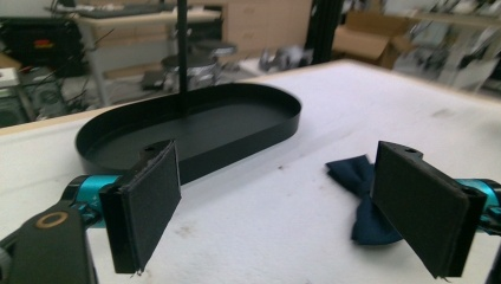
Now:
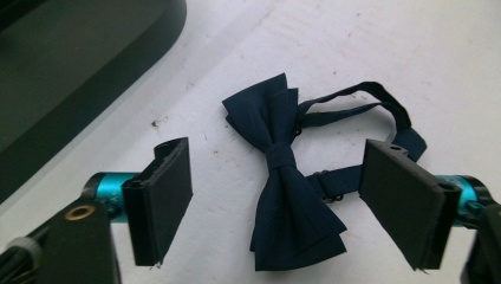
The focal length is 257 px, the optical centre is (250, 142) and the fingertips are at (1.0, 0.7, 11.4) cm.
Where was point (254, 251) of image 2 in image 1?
[354, 239]
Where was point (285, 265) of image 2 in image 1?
[378, 240]
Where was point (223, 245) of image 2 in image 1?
[330, 234]
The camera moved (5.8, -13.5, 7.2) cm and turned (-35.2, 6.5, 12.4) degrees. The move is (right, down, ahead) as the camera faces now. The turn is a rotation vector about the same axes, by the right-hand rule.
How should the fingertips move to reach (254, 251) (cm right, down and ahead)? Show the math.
Same point in image 1: (354, 239)
Lens distortion: small
Without the rotation = (354, 239) rotated by (35.2, -6.5, -12.4) degrees = (320, 55)
Disparity in y = 55 - 251 = -196 px
Pixels from centre = 55 - 142 = -87 px
Depth = (focal length * move down - pixels from centre * move ahead) / disparity = (257 * (-13.5) - (-87) * 7.2) / (-196) = (-3469.5 - (-626.4)) / (-196) = -2843.1 / (-196) = 14.5 cm
Right of the camera = (x - centre x) * depth / focal length = (254 - 250) * 14.5 / 257 = 0.2 cm
Down from the camera = (y - centre y) * depth / focal length = (251 - 142) * 14.5 / 257 = 6.1 cm
From the fingertips = (right, down, depth) - fingertips = (0.2, 6.1, 14.5) - (1.0, 0.7, 11.4) = (-0.8, 5.4, 3.1) cm
Between the fingers? no
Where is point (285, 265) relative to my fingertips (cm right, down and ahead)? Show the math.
Same point in image 1: (378, 240)
Lens distortion: small
Without the rotation = (378, 240) rotated by (35.2, -6.5, -12.4) degrees = (342, 51)
Disparity in y = 51 - 265 = -214 px
Pixels from centre = 51 - 142 = -91 px
Depth = (focal length * move down - pixels from centre * move ahead) / disparity = (257 * (-13.5) - (-91) * 7.2) / (-214) = (-3469.5 - (-655.2)) / (-214) = -2814.3 / (-214) = 13.2 cm
Right of the camera = (x - centre x) * depth / focal length = (285 - 250) * 13.2 / 257 = 1.8 cm
Down from the camera = (y - centre y) * depth / focal length = (265 - 142) * 13.2 / 257 = 6.3 cm
From the fingertips = (right, down, depth) - fingertips = (1.8, 6.3, 13.2) - (1.0, 0.7, 11.4) = (0.8, 5.6, 1.8) cm
Between the fingers? no
